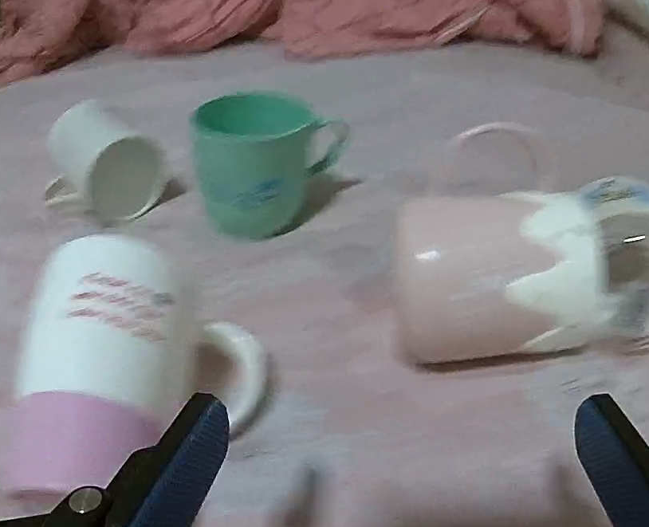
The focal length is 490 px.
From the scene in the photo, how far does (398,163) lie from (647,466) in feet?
1.324

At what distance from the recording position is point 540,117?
22.47 inches

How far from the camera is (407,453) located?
0.619 ft

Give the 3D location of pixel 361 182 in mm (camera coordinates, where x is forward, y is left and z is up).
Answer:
(420, -31, 70)

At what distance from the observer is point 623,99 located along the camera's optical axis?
0.683m

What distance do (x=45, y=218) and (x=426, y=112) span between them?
44.8cm

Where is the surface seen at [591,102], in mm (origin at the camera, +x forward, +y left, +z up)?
(637, -398, 250)

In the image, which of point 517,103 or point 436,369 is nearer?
point 436,369

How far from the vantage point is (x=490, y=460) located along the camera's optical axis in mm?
180

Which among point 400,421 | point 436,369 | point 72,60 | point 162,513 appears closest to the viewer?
point 162,513

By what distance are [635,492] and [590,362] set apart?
0.560 feet

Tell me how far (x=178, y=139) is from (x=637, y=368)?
0.486 m

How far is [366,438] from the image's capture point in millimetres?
197

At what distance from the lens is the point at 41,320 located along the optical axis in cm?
16.8

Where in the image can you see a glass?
[643,252]

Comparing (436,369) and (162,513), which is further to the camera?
(436,369)

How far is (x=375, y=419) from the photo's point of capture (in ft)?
0.678

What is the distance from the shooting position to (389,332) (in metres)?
0.261
